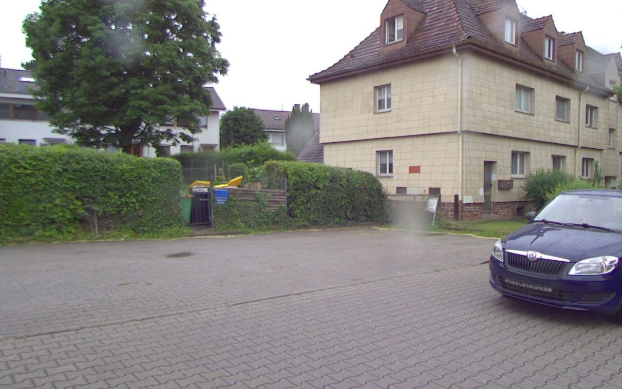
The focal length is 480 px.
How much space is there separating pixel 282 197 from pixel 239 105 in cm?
3988

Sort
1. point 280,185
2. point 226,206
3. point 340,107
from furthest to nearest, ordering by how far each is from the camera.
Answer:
1. point 340,107
2. point 280,185
3. point 226,206

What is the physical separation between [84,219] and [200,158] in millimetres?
20283

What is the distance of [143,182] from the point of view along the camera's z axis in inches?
500

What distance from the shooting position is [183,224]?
13149 mm

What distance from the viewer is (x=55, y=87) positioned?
27582mm

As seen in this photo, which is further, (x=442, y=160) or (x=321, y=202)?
(x=442, y=160)

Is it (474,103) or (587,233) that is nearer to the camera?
(587,233)

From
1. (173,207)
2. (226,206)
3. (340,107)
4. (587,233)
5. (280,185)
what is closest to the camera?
(587,233)

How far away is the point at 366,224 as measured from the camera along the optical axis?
1749 centimetres

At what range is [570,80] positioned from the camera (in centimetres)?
2198

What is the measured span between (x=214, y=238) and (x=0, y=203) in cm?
460

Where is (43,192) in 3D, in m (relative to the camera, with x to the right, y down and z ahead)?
(-6.00, -0.04, 11.35)

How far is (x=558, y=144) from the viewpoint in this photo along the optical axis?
71.1ft

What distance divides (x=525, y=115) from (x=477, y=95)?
3.61m

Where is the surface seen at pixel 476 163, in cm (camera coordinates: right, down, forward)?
(611, -113, 1749)

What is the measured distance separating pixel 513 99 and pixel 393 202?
621cm

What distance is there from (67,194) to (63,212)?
0.40m

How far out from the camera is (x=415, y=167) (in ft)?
62.1

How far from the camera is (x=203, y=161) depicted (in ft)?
105

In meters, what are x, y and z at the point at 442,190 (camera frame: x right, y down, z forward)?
(4.96, -0.15, 17.90)

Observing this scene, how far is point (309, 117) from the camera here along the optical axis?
3770cm
